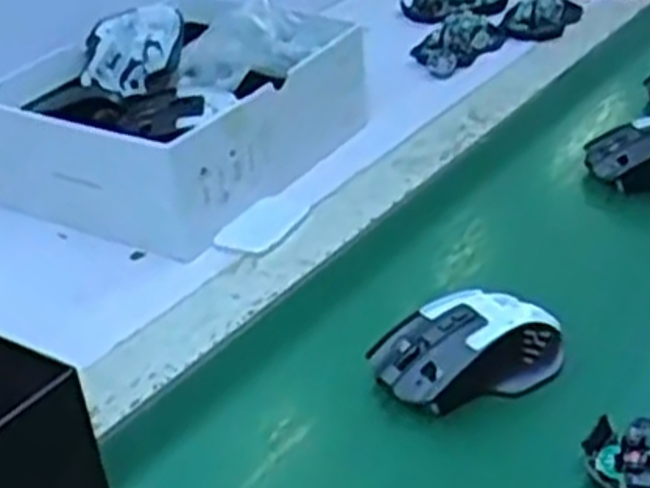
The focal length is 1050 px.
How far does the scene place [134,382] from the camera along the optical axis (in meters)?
0.612

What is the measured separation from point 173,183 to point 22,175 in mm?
147

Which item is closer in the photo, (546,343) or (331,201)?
(546,343)

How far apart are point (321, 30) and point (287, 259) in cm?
22.6

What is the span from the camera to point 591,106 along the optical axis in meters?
0.854

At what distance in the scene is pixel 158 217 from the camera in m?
0.722

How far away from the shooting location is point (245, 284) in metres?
0.692

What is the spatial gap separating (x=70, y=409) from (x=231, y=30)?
42.3 cm

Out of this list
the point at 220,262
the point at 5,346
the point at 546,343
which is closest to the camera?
the point at 5,346

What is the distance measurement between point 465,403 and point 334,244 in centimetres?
19.6

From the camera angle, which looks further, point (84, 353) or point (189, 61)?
point (189, 61)

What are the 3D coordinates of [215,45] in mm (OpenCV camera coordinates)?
(-86, -157, 840)

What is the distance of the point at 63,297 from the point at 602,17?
2.080 ft

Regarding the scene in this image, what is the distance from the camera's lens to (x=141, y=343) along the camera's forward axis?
65.1cm

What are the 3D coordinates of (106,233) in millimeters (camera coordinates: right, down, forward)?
(-154, -8, 754)

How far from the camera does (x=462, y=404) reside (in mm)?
558

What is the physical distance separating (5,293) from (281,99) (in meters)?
0.234

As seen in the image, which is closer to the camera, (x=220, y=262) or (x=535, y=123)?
(x=220, y=262)

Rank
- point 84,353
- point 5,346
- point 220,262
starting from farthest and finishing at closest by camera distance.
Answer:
point 220,262 > point 84,353 > point 5,346

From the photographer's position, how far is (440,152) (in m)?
0.830

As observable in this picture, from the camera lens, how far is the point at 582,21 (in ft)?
3.418

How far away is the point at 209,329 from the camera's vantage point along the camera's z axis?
0.653 metres

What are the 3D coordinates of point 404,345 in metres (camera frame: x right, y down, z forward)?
(0.045, 0.057, 0.583)
